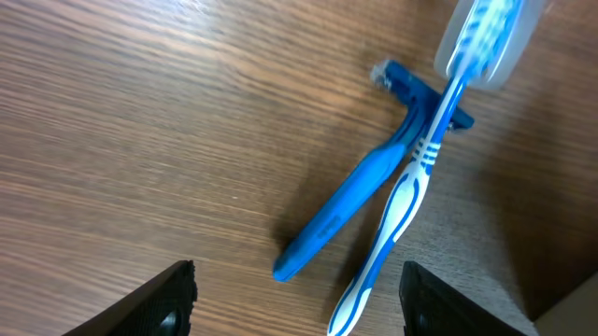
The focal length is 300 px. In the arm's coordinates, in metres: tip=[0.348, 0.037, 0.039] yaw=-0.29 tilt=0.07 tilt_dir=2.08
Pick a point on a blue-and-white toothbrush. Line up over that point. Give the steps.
Blue-and-white toothbrush: at (492, 17)
Where the gripper would land: (304, 197)
Error right in the picture ≈ 0.058 m
Error up in the picture ≈ 0.076 m
Picture right, in the arm's axes = (cos(yaw), sin(yaw)) = (cos(-0.29), sin(-0.29)) = (0.958, -0.286)
Picture up, in the arm's axes = (-sin(yaw), cos(yaw)) = (0.286, 0.958)
Move = error right × picture right + error up × picture up = 0.058 × (0.958, -0.286) + 0.076 × (0.286, 0.958) = (0.077, 0.056) m
Target = tip + move = (0.348, 0.037) + (0.077, 0.056) = (0.425, 0.093) m
Distance to move = √(0.077² + 0.056²) = 0.095 m
Lined up already (within 0.02 m)? 0.095 ≥ 0.02, so no
